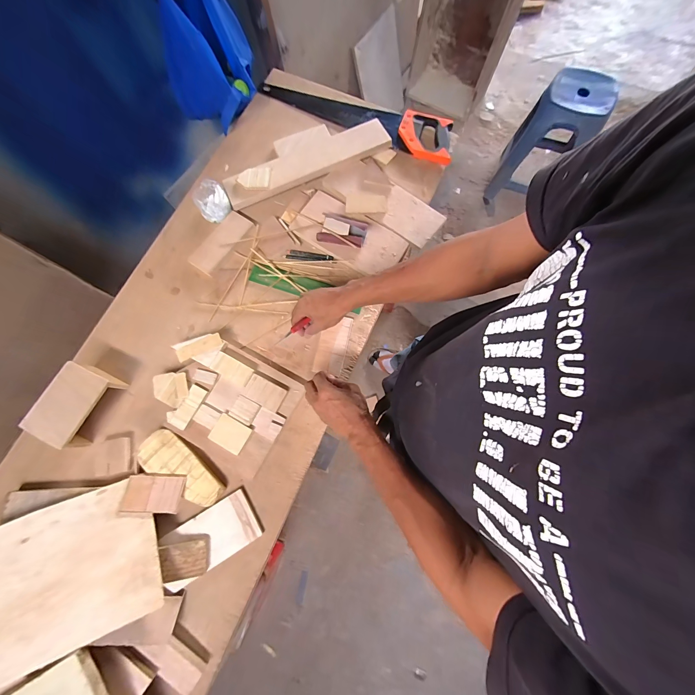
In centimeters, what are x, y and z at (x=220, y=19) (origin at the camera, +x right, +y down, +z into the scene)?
(-27.5, -71.4, 65.1)

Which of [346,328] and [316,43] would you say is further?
[316,43]

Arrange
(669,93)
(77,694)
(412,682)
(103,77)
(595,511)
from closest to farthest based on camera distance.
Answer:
(595,511) < (669,93) < (77,694) < (103,77) < (412,682)

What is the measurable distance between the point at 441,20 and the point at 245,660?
121.31 inches

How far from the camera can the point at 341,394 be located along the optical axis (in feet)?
1.61

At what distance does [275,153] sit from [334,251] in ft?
0.99

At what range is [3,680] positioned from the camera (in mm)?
411

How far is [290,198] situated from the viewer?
701 millimetres

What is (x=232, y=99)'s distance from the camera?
684mm

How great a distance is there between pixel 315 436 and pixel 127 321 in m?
0.46

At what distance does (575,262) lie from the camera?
21.8 centimetres

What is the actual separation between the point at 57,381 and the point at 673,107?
822 millimetres

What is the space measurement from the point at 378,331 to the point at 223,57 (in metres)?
1.07

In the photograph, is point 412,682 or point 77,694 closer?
point 77,694

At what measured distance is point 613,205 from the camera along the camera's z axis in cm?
19.9

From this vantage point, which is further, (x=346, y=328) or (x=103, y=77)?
(x=103, y=77)

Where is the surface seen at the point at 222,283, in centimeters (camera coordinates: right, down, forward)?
(-26.9, -13.8, 64.6)

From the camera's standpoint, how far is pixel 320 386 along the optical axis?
0.49m

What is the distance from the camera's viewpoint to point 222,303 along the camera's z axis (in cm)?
64.0

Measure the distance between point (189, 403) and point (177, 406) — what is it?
0.070 ft

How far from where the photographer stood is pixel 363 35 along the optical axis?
1304 mm

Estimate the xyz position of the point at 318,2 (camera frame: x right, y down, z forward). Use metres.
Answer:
(-0.106, -1.247, 1.084)

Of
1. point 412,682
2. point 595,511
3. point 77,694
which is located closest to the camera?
point 595,511
